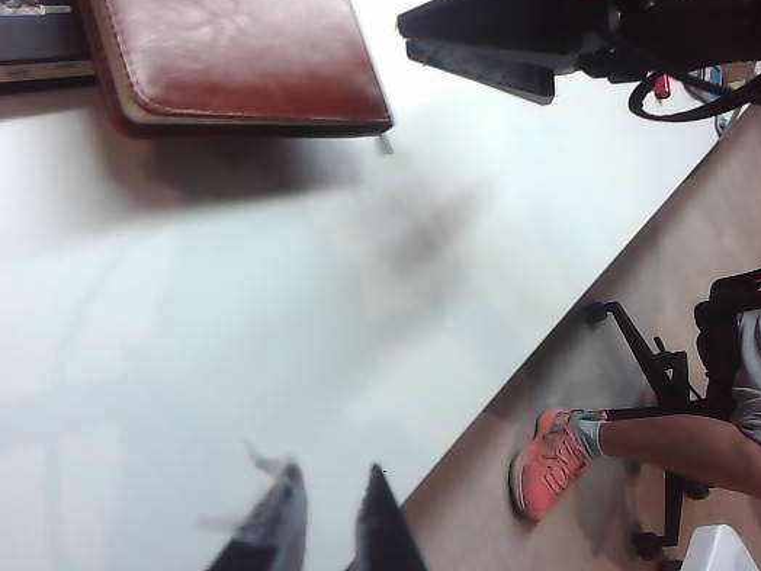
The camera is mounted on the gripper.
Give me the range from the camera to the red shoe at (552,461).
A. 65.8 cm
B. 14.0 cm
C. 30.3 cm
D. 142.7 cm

D. 142.7 cm

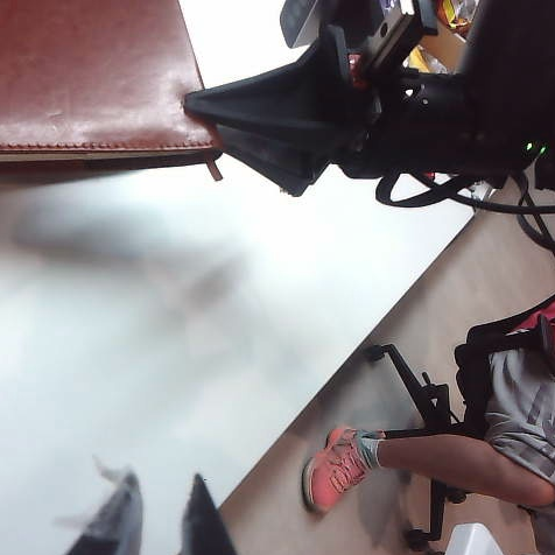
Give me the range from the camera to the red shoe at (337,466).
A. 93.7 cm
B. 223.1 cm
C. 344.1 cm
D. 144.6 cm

D. 144.6 cm

